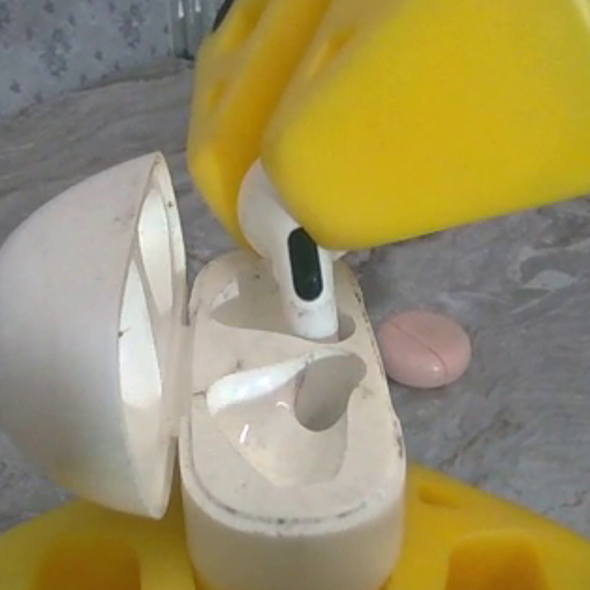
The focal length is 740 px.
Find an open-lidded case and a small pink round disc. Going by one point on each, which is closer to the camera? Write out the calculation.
Open-lidded case: pixel (121, 386), depth ≈ 5.5 cm
Small pink round disc: pixel (425, 344), depth ≈ 37.5 cm
Compare the depths: 5.5 < 37.5
Closer to the camera: open-lidded case
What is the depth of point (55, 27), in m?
0.741
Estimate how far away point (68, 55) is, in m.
0.765
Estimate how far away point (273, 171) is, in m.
0.076
